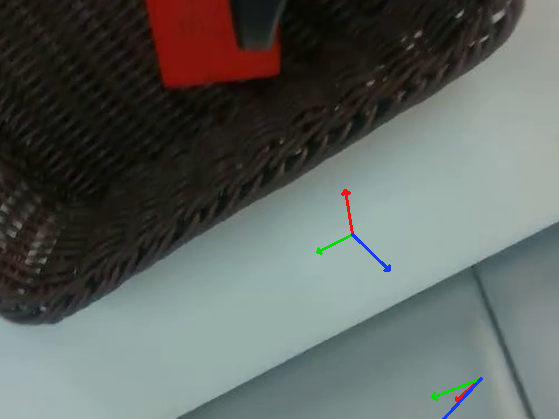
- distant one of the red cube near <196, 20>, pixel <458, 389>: Pixel <458, 389>.
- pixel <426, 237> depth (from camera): 373 mm.
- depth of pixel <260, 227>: 379 mm.
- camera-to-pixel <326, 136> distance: 284 mm.
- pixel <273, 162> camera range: 291 mm.
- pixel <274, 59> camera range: 278 mm.
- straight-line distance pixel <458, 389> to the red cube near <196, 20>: 221 mm.
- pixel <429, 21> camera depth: 283 mm.
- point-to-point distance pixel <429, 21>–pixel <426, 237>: 132 mm.
